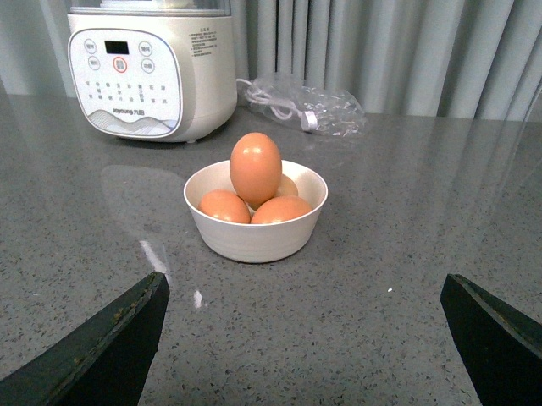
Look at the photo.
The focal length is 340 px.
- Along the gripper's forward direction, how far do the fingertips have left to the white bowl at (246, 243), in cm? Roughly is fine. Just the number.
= 13
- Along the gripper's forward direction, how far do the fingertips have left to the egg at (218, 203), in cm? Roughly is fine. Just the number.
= 16
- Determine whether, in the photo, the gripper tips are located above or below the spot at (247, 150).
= below
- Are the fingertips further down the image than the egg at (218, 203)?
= yes
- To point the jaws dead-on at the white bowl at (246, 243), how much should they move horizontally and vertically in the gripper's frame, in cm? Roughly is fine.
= left 3 / down 8
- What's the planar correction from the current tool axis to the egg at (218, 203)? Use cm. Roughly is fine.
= left 5 / down 6
